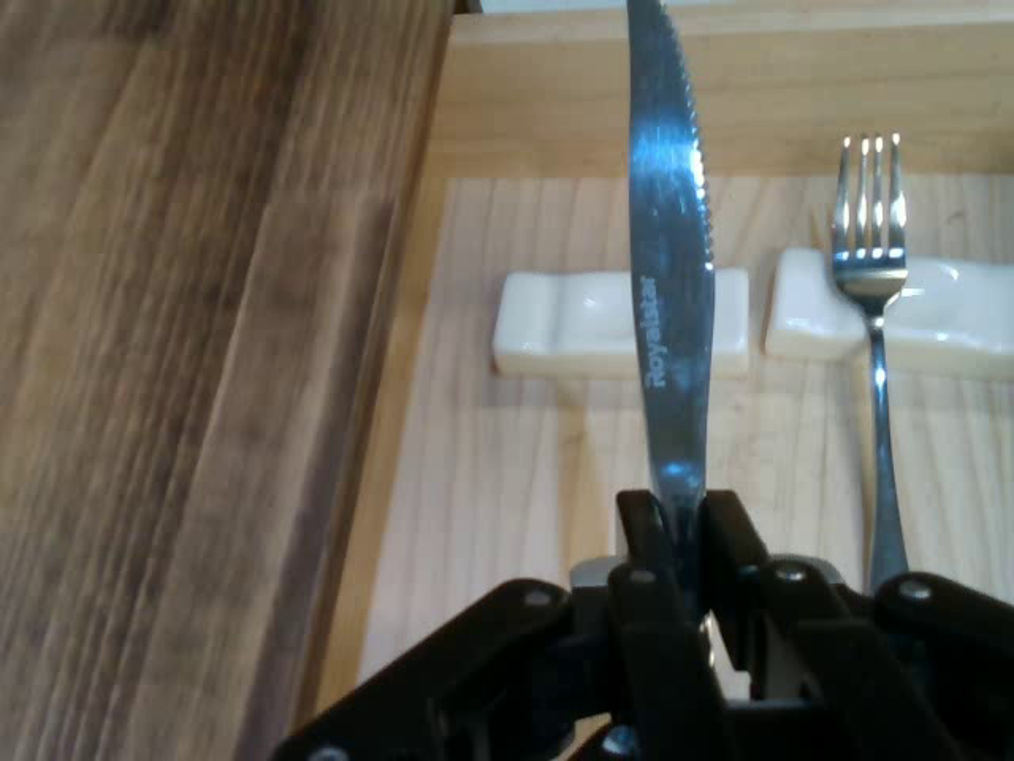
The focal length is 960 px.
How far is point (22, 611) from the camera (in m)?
0.297
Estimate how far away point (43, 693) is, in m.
0.285
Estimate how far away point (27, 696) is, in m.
0.285
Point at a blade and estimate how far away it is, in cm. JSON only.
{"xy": [666, 238], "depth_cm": 17.4}
